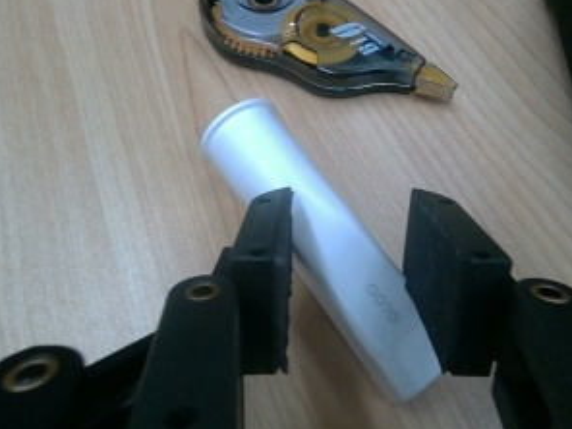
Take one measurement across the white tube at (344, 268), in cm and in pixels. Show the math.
Real size ≈ 7.7 cm
Opposite edges: (226, 110), (429, 381)
Apparent size = √((429 - 226)² + (381 - 110)²) = 339 px
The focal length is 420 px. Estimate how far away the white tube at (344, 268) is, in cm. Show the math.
Distance from the camera = focal length × real size / apparent size = 420 × 7.7 / 339 = 9.5 cm
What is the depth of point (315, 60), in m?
0.149
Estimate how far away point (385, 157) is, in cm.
14.5
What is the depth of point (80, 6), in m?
0.174
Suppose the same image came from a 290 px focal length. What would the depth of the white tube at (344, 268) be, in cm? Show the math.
Distance from the camera = focal length × real size / apparent size = 290 × 7.7 / 339 = 6.6 cm
